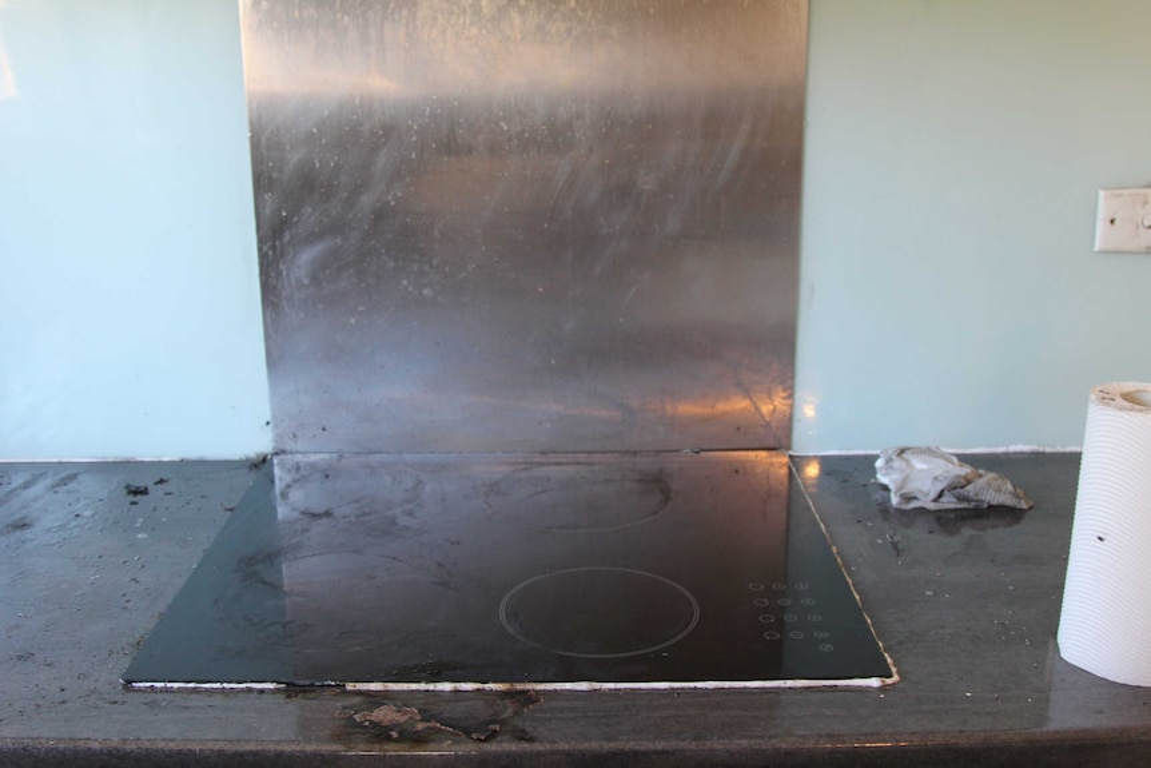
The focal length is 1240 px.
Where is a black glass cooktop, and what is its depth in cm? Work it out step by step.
Pixel: (520, 580)
Edge pixels: (172, 601), (840, 574)
Apparent span = √((840 - 172)² + (601 - 574)²) = 669 px
Real span ≈ 58.2 cm
Depth = focal length × real span / apparent span = 1240 × 58.2 / 669 = 107.9 cm
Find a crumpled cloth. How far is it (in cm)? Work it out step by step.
Pixel: (942, 481)
Edge pixels: (875, 468), (1030, 500)
Apparent span = √((1030 - 875)² + (500 - 468)²) = 158 px
Real span ≈ 15.7 cm
Depth = focal length × real span / apparent span = 1240 × 15.7 / 158 = 123.2 cm
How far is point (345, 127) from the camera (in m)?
1.290
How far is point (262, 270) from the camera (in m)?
1.320
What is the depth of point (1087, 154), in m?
1.296
